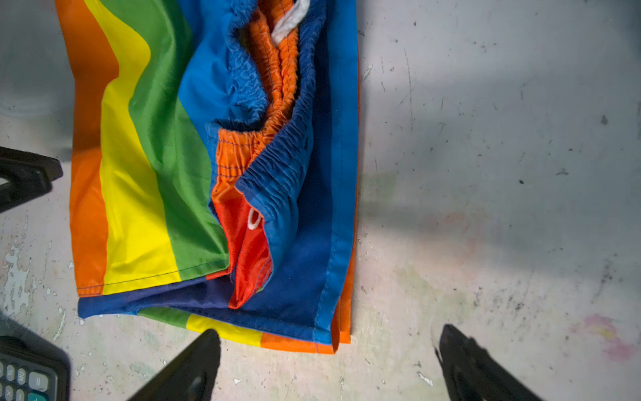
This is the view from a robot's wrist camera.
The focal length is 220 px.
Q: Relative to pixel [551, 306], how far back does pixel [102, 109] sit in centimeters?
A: 5.7
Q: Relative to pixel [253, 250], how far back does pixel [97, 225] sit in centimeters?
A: 6.0
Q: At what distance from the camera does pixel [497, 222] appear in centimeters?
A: 14.0
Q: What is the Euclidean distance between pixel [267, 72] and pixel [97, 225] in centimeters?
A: 18.9
